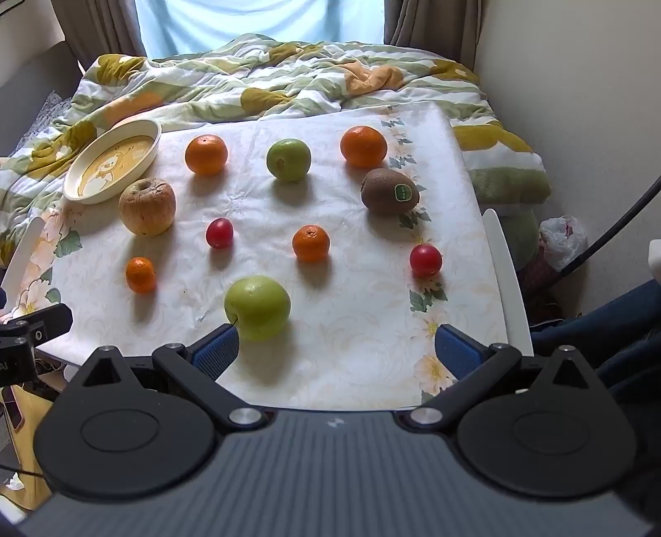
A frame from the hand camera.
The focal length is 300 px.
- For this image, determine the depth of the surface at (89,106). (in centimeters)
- About 81.3 cm.
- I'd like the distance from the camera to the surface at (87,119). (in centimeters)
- About 74.8 cm.
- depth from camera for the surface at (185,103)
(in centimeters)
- About 75.5 cm.
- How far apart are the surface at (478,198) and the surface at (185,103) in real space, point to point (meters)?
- About 0.822 m.
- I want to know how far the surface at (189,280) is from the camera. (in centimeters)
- About 28.6 cm.
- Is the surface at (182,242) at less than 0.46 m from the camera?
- Yes.
